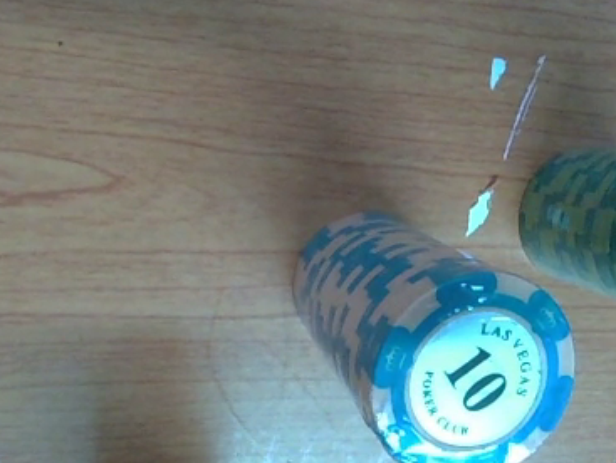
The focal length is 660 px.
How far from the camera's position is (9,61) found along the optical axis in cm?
15.1

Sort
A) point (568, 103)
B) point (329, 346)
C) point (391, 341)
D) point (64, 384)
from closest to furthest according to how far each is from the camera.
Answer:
point (391, 341) → point (329, 346) → point (64, 384) → point (568, 103)

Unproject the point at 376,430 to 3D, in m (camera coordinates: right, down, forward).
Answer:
(0.012, 0.035, 0.114)

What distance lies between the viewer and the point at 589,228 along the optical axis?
0.520 feet

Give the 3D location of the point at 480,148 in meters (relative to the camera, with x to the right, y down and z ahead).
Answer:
(0.048, -0.023, 0.183)

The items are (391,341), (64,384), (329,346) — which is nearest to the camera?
(391,341)

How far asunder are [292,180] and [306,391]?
5.9cm

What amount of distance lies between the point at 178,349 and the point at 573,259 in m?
0.104

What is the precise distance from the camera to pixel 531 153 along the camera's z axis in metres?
0.187

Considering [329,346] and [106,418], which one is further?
[106,418]

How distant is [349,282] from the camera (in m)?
0.137

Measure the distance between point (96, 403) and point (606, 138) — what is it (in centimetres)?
16.1

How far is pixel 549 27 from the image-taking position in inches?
7.14

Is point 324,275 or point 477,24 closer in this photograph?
point 324,275

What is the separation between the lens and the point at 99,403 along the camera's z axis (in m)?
0.169

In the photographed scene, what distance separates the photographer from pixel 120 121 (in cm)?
15.9

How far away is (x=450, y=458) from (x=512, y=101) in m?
0.105

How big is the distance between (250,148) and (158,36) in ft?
0.114

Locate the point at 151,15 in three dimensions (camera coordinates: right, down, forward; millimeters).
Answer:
(-37, -51, 157)

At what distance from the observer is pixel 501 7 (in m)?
0.177

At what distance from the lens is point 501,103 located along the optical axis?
7.16 inches

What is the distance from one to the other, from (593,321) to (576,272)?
41 millimetres

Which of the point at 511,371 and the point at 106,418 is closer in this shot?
the point at 511,371
